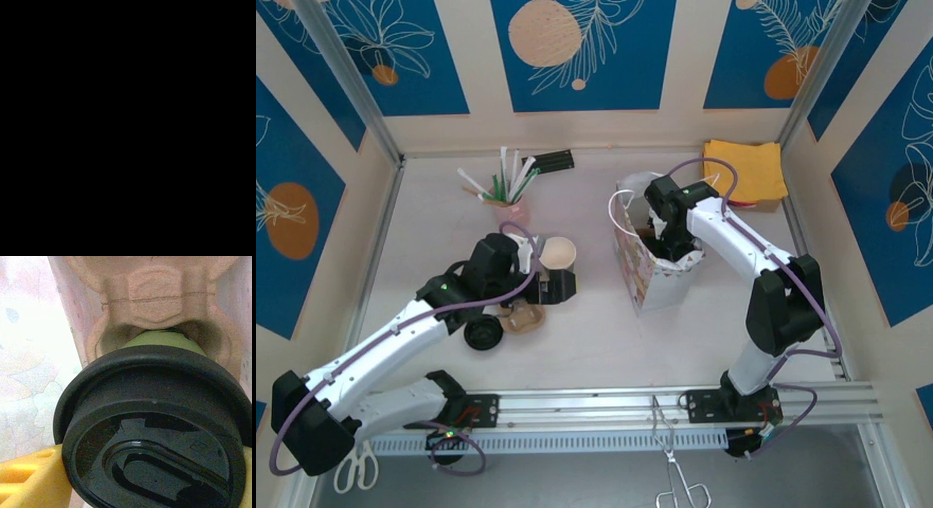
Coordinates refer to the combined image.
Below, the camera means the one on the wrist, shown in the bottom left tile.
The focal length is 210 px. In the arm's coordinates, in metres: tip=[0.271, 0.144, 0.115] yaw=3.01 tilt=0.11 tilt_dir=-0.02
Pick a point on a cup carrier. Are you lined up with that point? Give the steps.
Cup carrier: pixel (150, 289)
Going straight down, the gripper lands at: (152, 455)
Error right in the image ≈ -0.009 m
Error up in the image ≈ 0.063 m
Image right, in the arm's axes = (cos(yaw), sin(yaw)) = (cos(3.01), sin(3.01)) = (-0.991, 0.131)
Image up, in the arm's axes = (-sin(yaw), cos(yaw)) = (-0.131, -0.991)
Move = error right × image right + error up × image up = -0.009 × (-0.991, 0.131) + 0.063 × (-0.131, -0.991) = (0.001, -0.064) m
New position = tip + move = (0.271, 0.144) + (0.001, -0.064) = (0.272, 0.080) m
Length of the move = √(0.001² + (-0.064)²) = 0.064 m
Lined up (within 0.02 m)? 0.064 ≥ 0.02, so no
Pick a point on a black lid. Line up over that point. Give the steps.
Black lid: pixel (156, 445)
Going straight down, the gripper lands at: (152, 455)
Error right in the image ≈ 0.002 m
Error up in the image ≈ 0.019 m
Image right, in the arm's axes = (cos(yaw), sin(yaw)) = (cos(3.01), sin(3.01)) = (-0.991, 0.131)
Image up, in the arm's axes = (-sin(yaw), cos(yaw)) = (-0.131, -0.991)
Move = error right × image right + error up × image up = 0.002 × (-0.991, 0.131) + 0.019 × (-0.131, -0.991) = (-0.004, -0.019) m
New position = tip + move = (0.271, 0.144) + (-0.004, -0.019) = (0.267, 0.125) m
Length of the move = √((-0.004)² + (-0.019)²) = 0.019 m
Lined up to begin with (within 0.02 m)? 0.019 < 0.02, so yes
